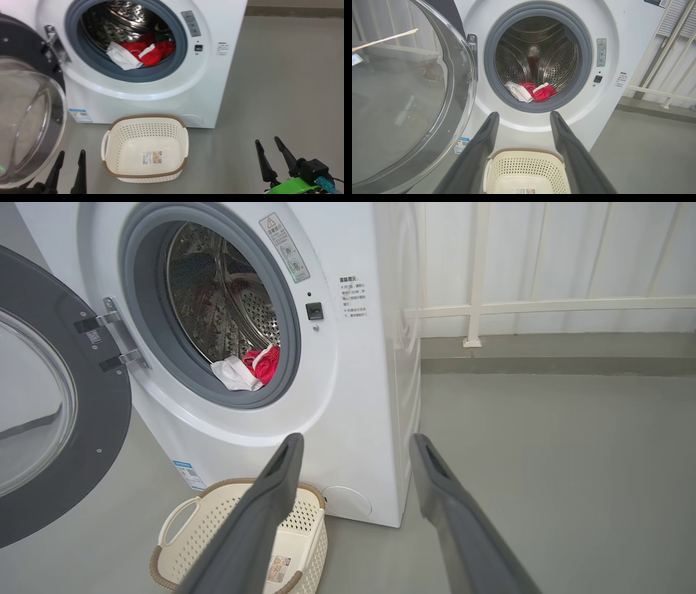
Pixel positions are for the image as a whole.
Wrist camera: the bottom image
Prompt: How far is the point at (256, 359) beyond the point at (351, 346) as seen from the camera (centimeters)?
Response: approx. 17.3 cm

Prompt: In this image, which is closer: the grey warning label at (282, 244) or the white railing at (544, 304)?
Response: the grey warning label

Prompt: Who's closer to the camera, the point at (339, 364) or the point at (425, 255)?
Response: the point at (339, 364)

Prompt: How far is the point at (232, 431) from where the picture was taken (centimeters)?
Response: approx. 59.2 cm

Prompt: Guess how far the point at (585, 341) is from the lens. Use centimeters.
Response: approx. 113.1 cm

